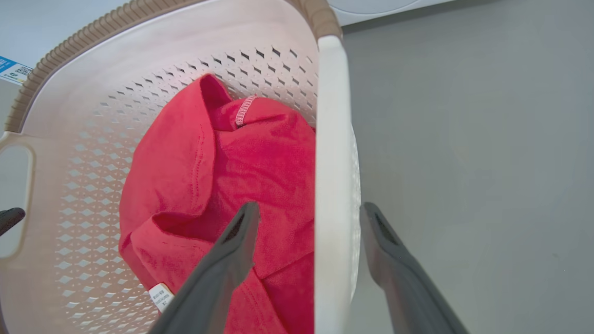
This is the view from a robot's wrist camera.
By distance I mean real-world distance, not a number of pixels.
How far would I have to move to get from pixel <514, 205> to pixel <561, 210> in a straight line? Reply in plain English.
28 mm
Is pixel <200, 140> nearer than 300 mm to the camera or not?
yes
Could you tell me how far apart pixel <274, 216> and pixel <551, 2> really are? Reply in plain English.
My estimate is 265 mm.
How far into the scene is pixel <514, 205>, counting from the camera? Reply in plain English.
170 mm from the camera.
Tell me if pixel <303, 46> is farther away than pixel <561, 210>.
no
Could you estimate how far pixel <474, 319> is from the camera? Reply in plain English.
Maybe 171 mm.
